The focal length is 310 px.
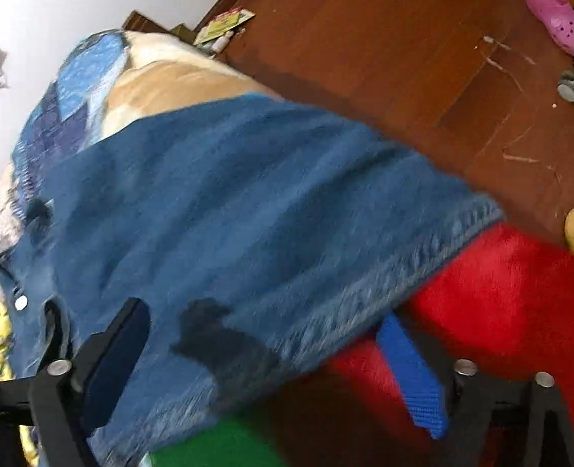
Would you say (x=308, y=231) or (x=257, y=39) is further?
(x=257, y=39)

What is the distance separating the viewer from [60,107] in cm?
49.2

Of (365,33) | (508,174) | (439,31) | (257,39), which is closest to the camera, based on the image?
(508,174)

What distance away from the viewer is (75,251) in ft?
0.475

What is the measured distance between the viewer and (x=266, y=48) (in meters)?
0.971

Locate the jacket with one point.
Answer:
(244, 216)

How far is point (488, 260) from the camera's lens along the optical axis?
91 mm

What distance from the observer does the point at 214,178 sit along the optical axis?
130 millimetres

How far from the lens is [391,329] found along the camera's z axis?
89mm

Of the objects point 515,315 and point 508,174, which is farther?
point 508,174

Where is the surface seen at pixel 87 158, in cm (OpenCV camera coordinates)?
(-12.2, -4.6, 16.0)

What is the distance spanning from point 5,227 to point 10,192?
0.307 feet

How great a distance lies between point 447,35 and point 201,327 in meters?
0.842

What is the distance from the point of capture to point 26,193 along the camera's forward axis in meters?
0.448

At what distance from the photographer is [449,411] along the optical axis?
2.22 inches

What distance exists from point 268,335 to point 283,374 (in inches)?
0.55

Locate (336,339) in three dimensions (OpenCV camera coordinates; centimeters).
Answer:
(1.5, 3.2, 9.1)

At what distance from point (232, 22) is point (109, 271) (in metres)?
1.315

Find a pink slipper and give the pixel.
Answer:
(555, 18)
